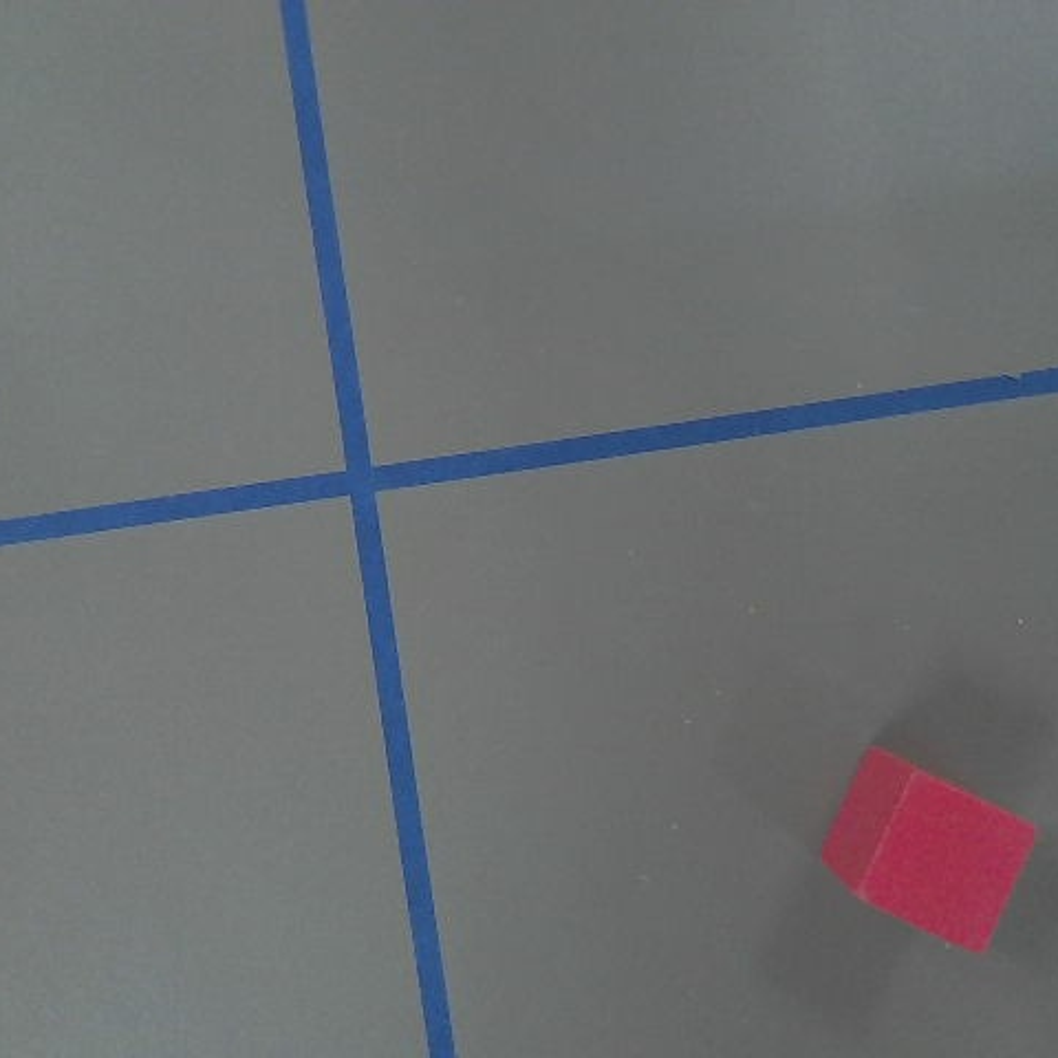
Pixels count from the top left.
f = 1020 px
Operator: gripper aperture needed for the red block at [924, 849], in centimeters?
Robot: About 7 centimeters.
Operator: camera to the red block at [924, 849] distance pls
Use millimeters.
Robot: Roughly 358 millimeters.
